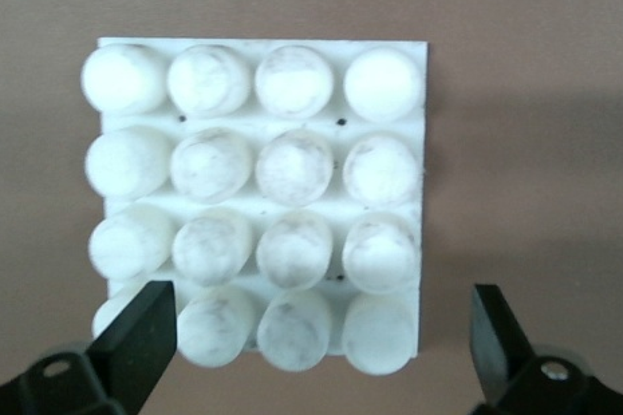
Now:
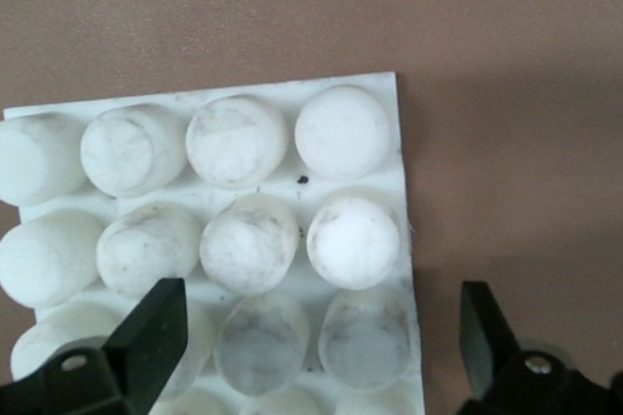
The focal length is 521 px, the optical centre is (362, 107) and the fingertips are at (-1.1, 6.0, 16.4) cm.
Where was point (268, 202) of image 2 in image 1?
[313, 136]
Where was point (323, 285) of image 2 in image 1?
[350, 207]
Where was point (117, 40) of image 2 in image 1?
out of view
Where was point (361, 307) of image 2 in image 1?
[381, 225]
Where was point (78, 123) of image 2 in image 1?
[163, 55]
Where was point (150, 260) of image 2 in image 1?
[216, 169]
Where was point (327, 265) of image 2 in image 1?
[359, 187]
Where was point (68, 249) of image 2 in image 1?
[149, 155]
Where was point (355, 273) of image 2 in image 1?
[380, 196]
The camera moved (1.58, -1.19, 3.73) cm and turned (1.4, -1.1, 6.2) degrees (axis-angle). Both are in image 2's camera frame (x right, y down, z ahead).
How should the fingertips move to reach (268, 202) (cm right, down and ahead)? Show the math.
In image 1: (313, 136)
Lens distortion: small
Corrected for the turn = (313, 136) rotated by (-1.4, 1.1, -6.2) degrees = (327, 153)
Shift in x = 327 - 268 = 59 px
Pixels from centre = 327 - 362 = -35 px
Depth = (focal length × move right - pixels from centre × move ahead) / shift = (521 × 1.58 - (-35) × 3.73) / 59 = (823.18 - (-130.55)) / 59 = 953.73 / 59 = 16.2 cm
Right of the camera = (x - centre x) × depth / focal length = (268 - 362) × 16.2 / 521 = -2.9 cm
Down from the camera = (y - centre y) × depth / focal length = (202 - 107) × 16.2 / 521 = 3.0 cm
Offset = (right, down, depth) - fingertips = (-2.9, 3.0, 16.2) - (-1.1, 6.0, 16.4) = (-1.8, -3.0, -0.2) cm
Is that point where the fingertips would close? no
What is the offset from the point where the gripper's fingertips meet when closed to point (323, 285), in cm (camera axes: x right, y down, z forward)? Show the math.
In image 1: (350, 207)
Lens distortion: small
Corrected for the turn = (350, 207) rotated by (-1.4, 1.1, -6.2) degrees = (372, 220)
Shift in y = 220 - 285 = -65 px
Pixels from centre = 220 - 107 = 113 px
Depth = (focal length × move down - pixels from centre × move ahead) / shift = (521 × (-1.19) - 113 × 3.73) / (-65) = (-619.99 - 421.49) / (-65) = -1041.48 / (-65) = 16.0 cm
Right of the camera = (x - centre x) × depth / focal length = (323 - 362) × 16.0 / 521 = -1.2 cm
Down from the camera = (y - centre y) × depth / focal length = (285 - 107) × 16.0 / 521 = 5.5 cm
Offset = (right, down, depth) - fingertips = (-1.2, 5.5, 16.0) - (-1.1, 6.0, 16.4) = (-0.1, -0.5, -0.4) cm
Is that point where the fingertips would close? yes
